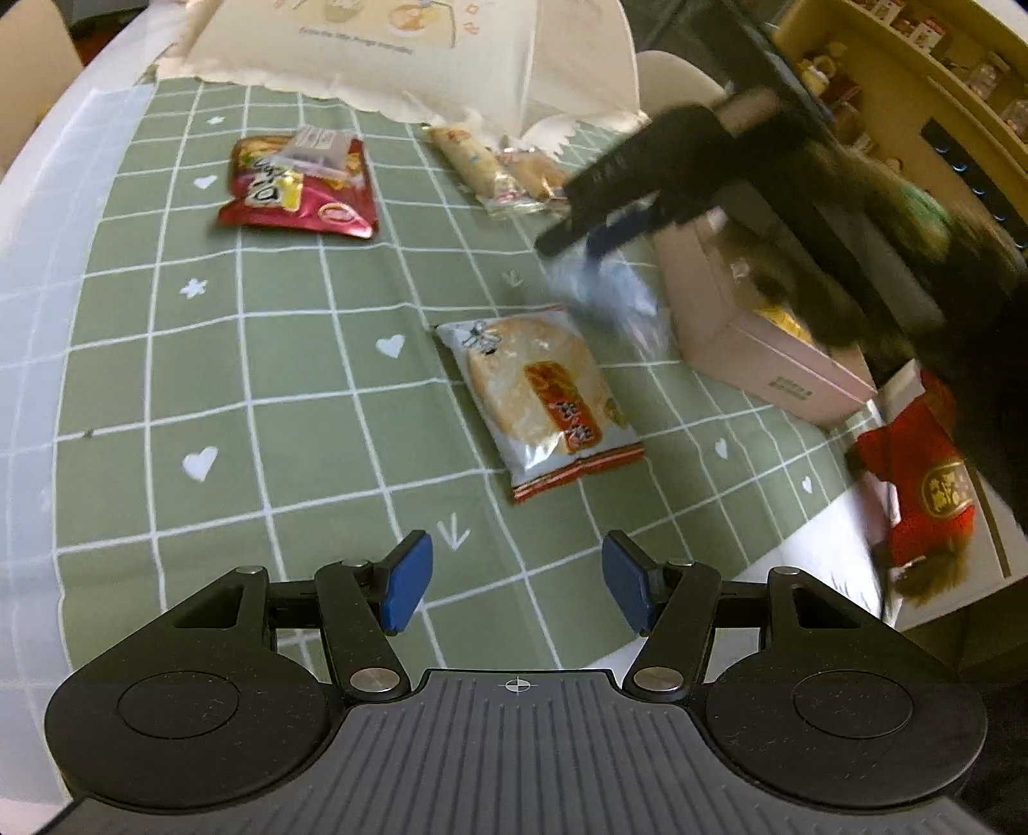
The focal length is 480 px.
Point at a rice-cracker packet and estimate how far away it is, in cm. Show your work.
Pixel: (547, 399)
Edges: (506, 317), (579, 475)
Apparent size = sqrt((579 - 506)^2 + (475 - 317)^2) = 174 px
True size ≈ 9.1 cm
Distance from the camera = focal length * true size / apparent size = 480 * 9.1 / 174 = 25.1 cm
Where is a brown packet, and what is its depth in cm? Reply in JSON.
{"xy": [532, 173], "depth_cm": 35.1}
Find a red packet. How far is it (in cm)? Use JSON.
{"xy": [298, 187], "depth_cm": 23.7}
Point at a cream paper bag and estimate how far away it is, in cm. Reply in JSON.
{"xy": [411, 51], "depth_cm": 33.8}
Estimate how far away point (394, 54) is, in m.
0.337
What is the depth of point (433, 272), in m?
0.272
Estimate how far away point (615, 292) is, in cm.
34.2
